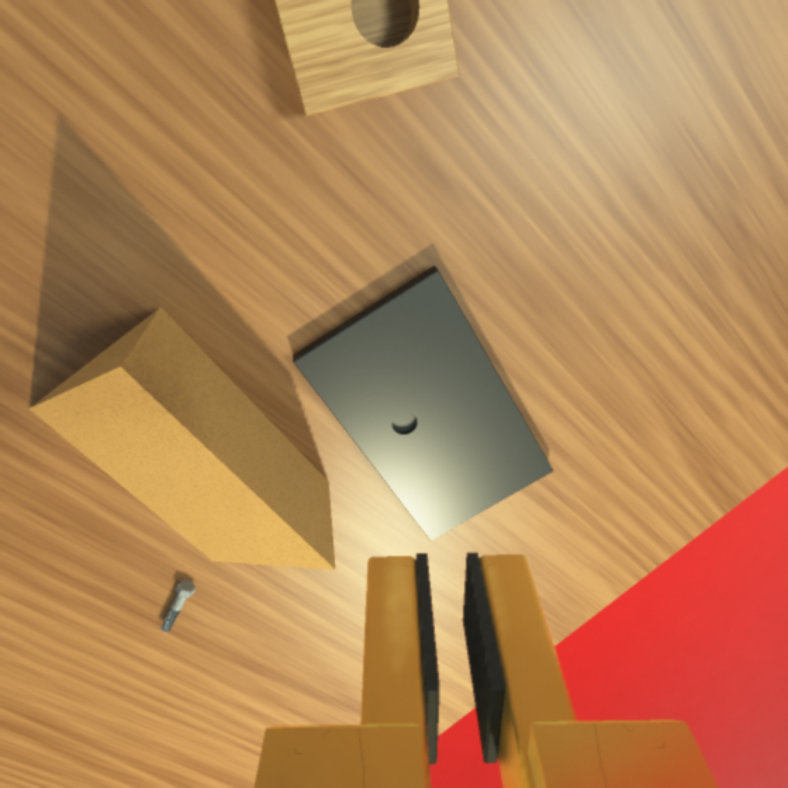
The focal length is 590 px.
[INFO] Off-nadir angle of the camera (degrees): 27 deg
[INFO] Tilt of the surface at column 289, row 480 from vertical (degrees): 0 deg
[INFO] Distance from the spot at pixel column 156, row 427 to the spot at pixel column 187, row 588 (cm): 14.6 centimeters
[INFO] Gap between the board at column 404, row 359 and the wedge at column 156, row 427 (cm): 2.8 centimeters
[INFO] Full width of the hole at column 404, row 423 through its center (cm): 1.4 centimeters
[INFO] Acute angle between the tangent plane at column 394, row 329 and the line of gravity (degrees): 90 deg
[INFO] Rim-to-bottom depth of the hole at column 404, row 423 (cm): 0.4 centimeters
